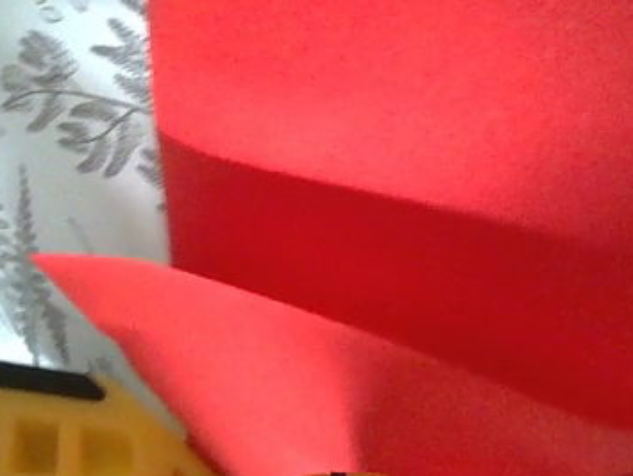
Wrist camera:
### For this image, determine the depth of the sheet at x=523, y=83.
~2.9 inches

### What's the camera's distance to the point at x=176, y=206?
~4.8 inches

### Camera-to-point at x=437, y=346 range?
~3.5 inches

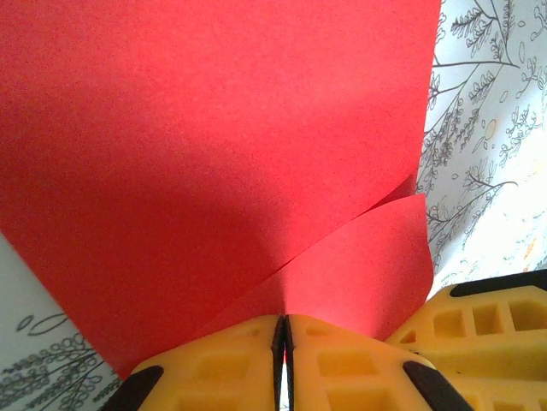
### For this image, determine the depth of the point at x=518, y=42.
~5.0 inches

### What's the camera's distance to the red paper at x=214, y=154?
~2.5 inches

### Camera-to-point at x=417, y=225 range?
~4.7 inches

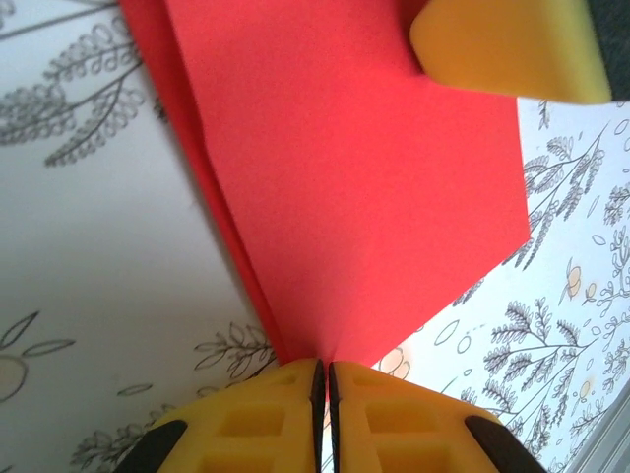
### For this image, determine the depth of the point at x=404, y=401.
~2.7 inches

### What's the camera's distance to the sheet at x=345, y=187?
~3.4 inches

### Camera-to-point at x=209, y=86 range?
~2.6 inches

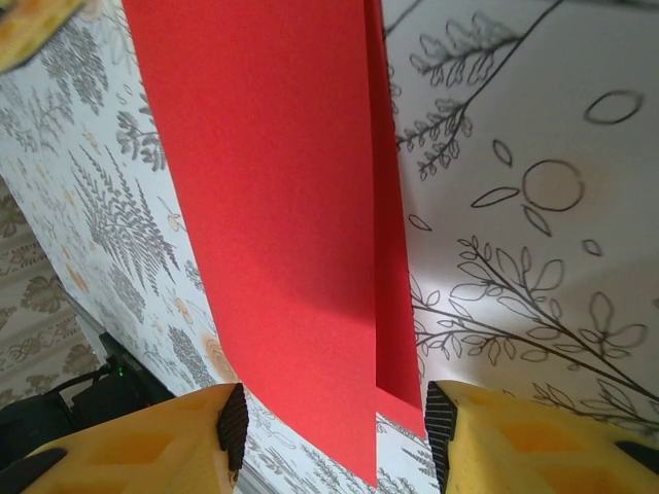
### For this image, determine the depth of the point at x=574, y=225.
~2.5 inches

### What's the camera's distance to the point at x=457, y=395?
~3.2 inches

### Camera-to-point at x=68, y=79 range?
~7.6 inches

